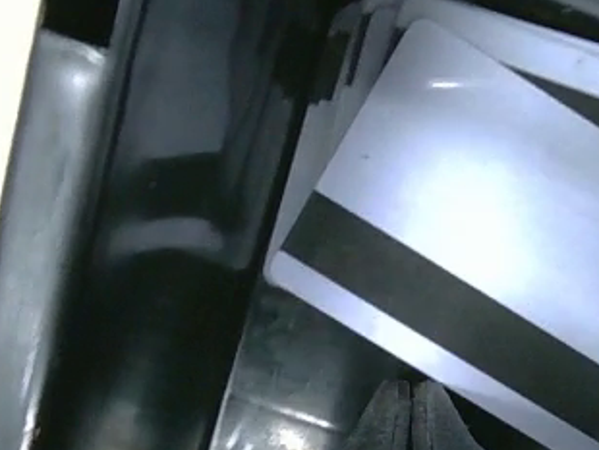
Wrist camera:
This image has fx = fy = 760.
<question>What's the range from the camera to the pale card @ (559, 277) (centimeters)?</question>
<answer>around 13.6 cm</answer>
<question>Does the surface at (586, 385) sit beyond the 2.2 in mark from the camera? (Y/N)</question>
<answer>Y</answer>
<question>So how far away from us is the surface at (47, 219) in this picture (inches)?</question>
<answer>around 3.0 in</answer>
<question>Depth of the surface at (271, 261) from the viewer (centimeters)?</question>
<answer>around 15.0 cm</answer>
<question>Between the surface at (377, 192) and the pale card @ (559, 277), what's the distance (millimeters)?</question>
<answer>around 37 mm</answer>
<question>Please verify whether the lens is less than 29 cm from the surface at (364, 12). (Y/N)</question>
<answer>Y</answer>
